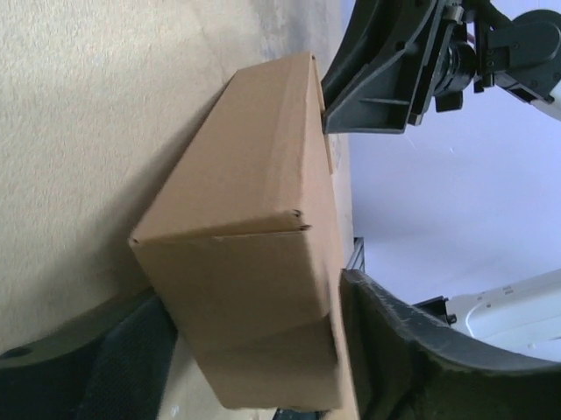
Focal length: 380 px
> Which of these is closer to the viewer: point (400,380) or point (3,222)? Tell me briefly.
Point (400,380).
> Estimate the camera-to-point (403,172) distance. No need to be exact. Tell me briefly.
About 67 centimeters.
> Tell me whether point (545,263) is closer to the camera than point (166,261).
No
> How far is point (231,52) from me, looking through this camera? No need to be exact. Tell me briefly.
24 centimeters from the camera.
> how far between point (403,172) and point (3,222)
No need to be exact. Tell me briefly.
Looks like 65 centimeters.
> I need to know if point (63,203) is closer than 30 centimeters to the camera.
Yes
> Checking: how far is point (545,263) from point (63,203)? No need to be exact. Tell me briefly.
Roughly 73 centimeters.
